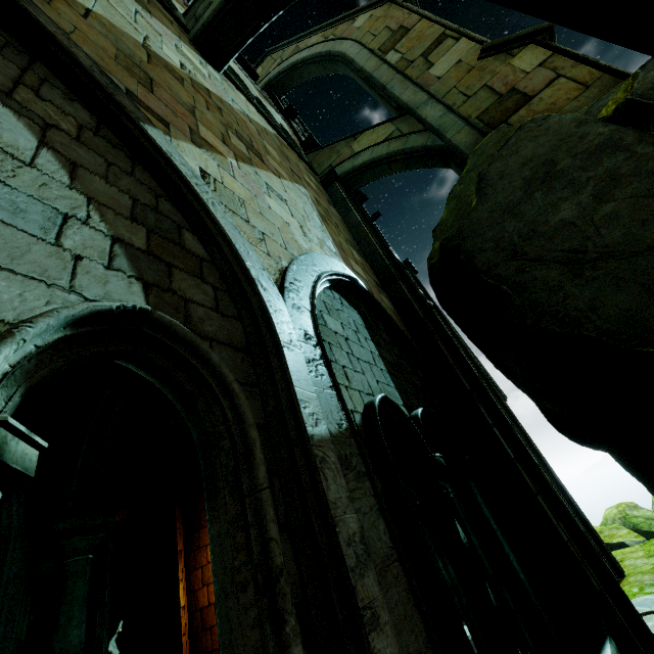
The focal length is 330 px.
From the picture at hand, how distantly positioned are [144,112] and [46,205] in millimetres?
1752

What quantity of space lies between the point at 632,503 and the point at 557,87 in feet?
48.3

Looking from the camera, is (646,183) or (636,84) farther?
(636,84)

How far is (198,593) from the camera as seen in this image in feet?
24.4

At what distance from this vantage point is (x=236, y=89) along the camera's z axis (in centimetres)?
731

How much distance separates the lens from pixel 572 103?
5957mm

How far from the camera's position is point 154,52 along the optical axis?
3.90 meters

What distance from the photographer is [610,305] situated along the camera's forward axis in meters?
2.81

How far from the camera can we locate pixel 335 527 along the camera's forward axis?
1.41m

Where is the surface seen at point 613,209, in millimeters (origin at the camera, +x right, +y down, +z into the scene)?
(2916, -1190, 3326)

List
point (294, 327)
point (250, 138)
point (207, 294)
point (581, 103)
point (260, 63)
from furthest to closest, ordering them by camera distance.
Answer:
1. point (260, 63)
2. point (581, 103)
3. point (250, 138)
4. point (294, 327)
5. point (207, 294)

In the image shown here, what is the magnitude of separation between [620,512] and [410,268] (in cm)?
1202

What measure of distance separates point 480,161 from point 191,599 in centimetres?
1107

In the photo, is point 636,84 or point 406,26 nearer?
point 636,84

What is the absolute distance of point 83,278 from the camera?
1.34 meters

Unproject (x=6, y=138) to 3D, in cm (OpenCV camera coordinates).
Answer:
(-142, -84, 145)

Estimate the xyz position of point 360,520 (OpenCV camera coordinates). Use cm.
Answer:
(17, 97, 163)

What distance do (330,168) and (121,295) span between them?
31.1ft

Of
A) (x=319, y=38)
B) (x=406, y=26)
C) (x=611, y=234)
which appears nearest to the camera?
(x=611, y=234)

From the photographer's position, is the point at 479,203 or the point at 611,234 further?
the point at 479,203

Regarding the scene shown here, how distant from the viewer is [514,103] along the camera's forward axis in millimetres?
6672

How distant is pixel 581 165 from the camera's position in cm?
380

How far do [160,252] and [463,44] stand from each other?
1000 cm
